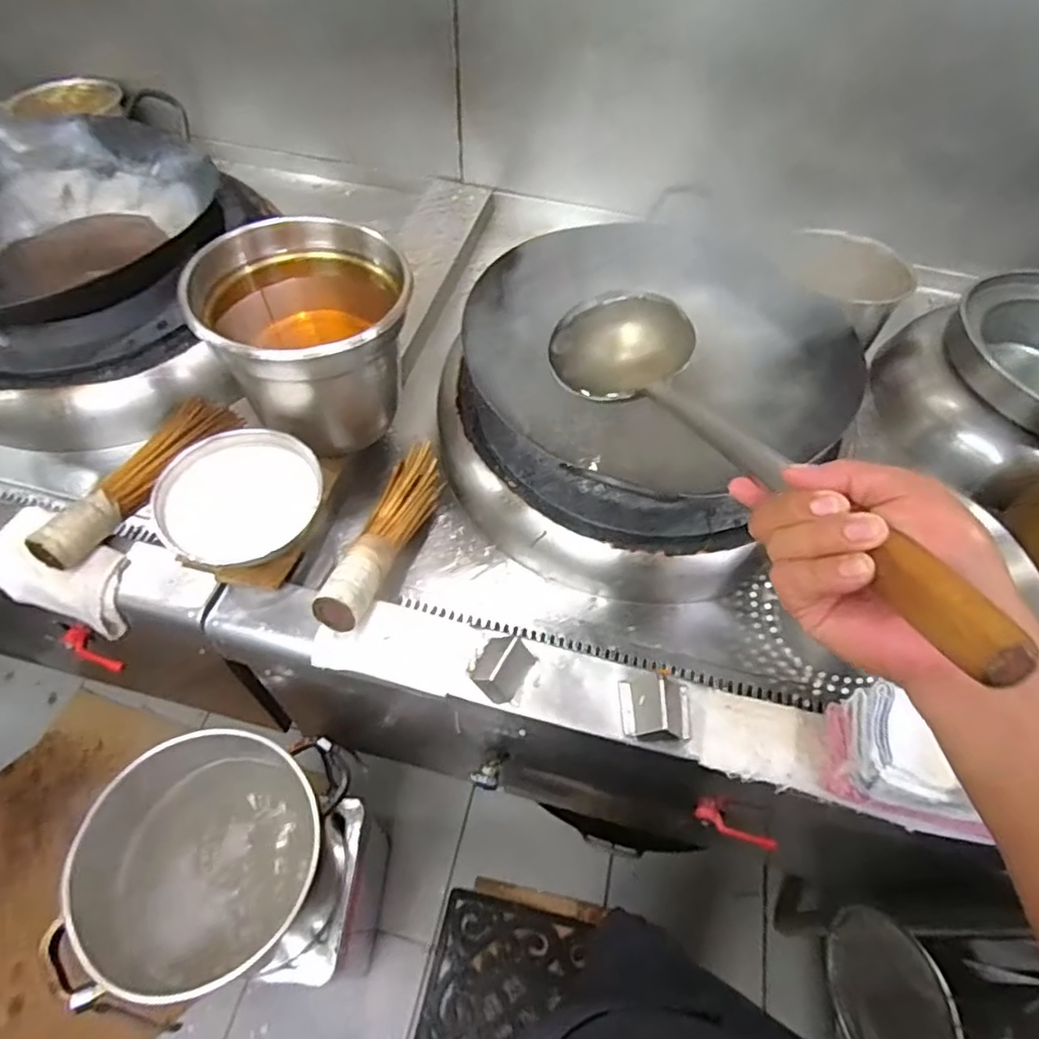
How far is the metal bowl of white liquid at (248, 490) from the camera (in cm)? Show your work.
Edge pixels: (151, 498), (322, 498)
Physical size parallel to the image plane ≈ 18.4 cm
Size in the image = 322 - 151 = 171 px
Focal length ≈ 630 px
Distance = focal length · physical size / size in the image = 630 · 18.4 / 171 = 67.8 cm
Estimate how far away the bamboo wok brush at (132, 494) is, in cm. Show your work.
Edge pixels: (40, 562), (221, 406)
Physical size parallel to the image plane ≈ 28.1 cm
Size in the image = √((221 - 40)² + (562 - 406)²) = 239 px
Distance = focal length · physical size / size in the image = 630 · 28.1 / 239 = 74.1 cm
